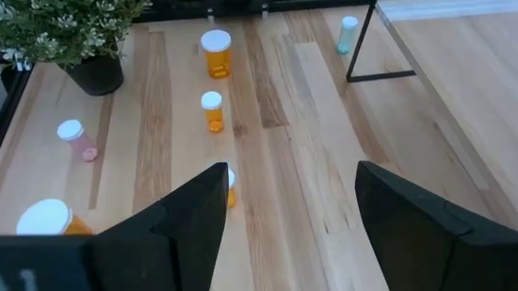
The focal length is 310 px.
Query: Once the photo is flipped left to right, which side of the frame holds the pink bottle at 71,132, right or left?
Result: right
Query: If a vertical line swept across the image from left to right, which would it hit last: the pink bottle at 71,132 or the white round cap at 216,40?
Result: the white round cap
Query: From the camera's view, which side of the white round cap at 216,40, left or right, is farther from the gripper?
Result: left
